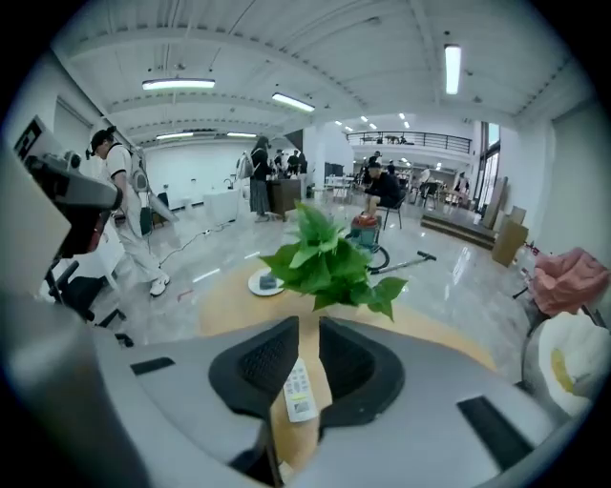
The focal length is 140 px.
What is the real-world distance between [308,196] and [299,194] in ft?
8.358

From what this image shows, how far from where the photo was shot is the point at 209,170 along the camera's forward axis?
4713 mm

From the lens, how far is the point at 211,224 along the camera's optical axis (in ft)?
8.673

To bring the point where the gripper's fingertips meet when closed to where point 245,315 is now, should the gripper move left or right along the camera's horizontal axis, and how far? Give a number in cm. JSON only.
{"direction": "left", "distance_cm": 17.4}

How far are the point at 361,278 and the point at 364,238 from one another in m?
1.269

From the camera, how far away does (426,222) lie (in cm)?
250.4

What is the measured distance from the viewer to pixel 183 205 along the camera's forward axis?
441.8 cm

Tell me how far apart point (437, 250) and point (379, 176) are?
4.619 feet

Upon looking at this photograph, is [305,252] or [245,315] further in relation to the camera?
[245,315]

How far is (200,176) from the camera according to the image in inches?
179.76

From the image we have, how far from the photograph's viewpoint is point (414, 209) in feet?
9.984

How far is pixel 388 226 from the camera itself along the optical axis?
7.954 ft

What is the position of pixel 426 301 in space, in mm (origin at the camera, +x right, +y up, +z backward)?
(942, -447, -911)

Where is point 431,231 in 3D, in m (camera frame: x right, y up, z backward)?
(2.420, 0.279, -2.289)

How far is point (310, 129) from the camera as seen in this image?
13.418 feet

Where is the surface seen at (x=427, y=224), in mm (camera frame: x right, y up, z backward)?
(2478, 435, -2471)

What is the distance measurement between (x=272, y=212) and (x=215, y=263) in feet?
5.036

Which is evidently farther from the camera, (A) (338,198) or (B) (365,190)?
(A) (338,198)

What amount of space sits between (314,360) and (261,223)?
8.324 feet

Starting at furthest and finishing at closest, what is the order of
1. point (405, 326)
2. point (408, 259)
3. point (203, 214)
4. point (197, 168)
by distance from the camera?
point (197, 168), point (203, 214), point (408, 259), point (405, 326)

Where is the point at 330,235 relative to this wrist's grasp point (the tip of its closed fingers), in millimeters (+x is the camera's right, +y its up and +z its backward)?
(42, 67, -107)

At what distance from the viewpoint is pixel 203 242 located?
1904 mm

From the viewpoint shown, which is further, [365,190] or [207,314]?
[365,190]

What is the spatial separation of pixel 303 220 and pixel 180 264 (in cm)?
190.1

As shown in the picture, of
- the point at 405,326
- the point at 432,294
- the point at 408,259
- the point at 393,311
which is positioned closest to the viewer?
the point at 405,326

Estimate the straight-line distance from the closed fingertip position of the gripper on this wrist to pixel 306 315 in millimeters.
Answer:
321

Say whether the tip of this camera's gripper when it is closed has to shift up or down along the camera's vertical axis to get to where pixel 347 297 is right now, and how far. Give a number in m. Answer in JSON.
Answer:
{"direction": "down", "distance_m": 0.065}
